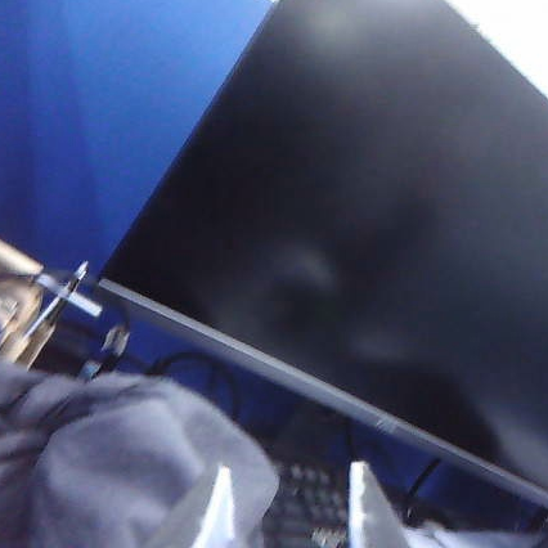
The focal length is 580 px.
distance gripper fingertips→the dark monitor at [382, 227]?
43.8 centimeters.
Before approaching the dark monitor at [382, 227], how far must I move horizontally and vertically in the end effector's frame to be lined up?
3.8 centimeters right, 16.5 centimeters down.
